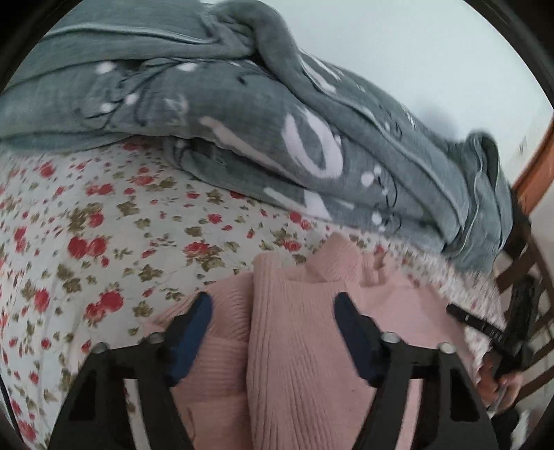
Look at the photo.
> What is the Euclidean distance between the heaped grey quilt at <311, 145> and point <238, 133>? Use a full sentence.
distance from the heaped grey quilt at <311, 145> to point <238, 133> is roughly 8.1 centimeters
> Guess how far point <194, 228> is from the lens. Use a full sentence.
Point <194, 228> has a depth from the camera of 19.7 centimeters.
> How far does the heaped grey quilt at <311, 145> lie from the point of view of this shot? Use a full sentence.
The heaped grey quilt at <311, 145> lies at roughly 21.7 centimeters from the camera.
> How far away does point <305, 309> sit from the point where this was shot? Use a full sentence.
In camera coordinates, point <305, 309> has a depth of 15.7 centimeters.
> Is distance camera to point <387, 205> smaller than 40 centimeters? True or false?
True
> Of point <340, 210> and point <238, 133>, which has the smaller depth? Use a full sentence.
Between point <238, 133> and point <340, 210>, the nearer to the camera turns out to be point <238, 133>.
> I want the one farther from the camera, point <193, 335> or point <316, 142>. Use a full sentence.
Between point <193, 335> and point <316, 142>, the more distant from the lens is point <316, 142>.
